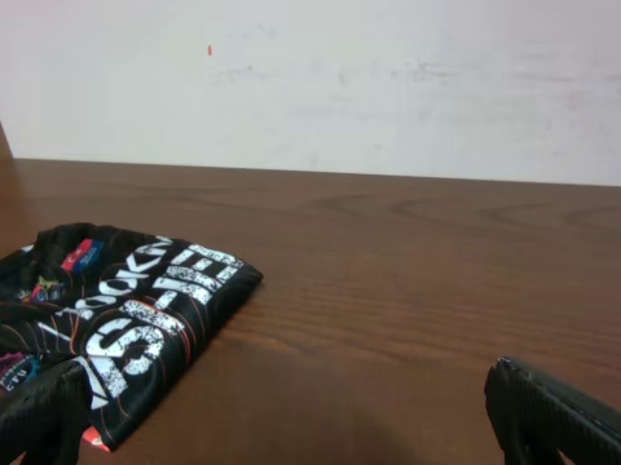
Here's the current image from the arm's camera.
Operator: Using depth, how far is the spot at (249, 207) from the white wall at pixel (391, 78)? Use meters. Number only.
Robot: 0.248
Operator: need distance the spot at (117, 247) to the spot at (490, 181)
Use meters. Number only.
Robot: 0.493
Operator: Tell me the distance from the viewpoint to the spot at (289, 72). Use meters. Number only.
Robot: 0.555
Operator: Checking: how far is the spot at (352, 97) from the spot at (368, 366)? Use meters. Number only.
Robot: 0.375
